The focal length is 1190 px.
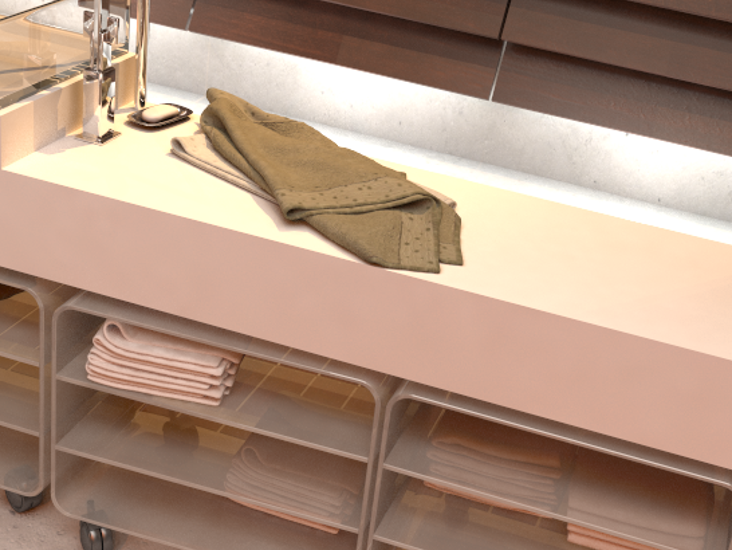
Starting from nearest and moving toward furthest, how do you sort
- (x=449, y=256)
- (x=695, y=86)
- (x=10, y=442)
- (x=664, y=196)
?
(x=449, y=256) < (x=10, y=442) < (x=695, y=86) < (x=664, y=196)

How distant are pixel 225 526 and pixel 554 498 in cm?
54

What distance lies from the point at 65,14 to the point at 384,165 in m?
0.51

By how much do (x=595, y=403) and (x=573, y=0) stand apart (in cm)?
208

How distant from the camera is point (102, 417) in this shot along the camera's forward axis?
6.24 feet

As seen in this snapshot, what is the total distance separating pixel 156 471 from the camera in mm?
1798

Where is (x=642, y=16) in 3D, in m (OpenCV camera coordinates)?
(0.78, -0.73, 3.27)

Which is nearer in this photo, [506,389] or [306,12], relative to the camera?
[506,389]

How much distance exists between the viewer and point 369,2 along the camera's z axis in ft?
11.4

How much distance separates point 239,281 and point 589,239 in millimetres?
493

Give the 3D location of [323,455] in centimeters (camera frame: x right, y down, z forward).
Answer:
(-6, 28, 187)

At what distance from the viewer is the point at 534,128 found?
11.9 feet

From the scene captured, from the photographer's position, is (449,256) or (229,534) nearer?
(449,256)

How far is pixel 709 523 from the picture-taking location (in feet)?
5.26

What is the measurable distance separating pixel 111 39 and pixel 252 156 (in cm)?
26

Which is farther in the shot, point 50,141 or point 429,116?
point 429,116

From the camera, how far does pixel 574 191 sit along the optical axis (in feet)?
11.9

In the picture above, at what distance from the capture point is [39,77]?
172 cm

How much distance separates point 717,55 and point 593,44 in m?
0.35

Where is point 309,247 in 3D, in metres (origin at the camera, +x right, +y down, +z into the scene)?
(-0.07, -0.04, 1.56)

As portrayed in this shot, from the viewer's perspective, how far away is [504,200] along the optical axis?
1.77 metres

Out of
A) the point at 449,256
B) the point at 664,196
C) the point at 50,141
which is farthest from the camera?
the point at 664,196

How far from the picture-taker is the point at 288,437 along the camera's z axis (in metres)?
1.69
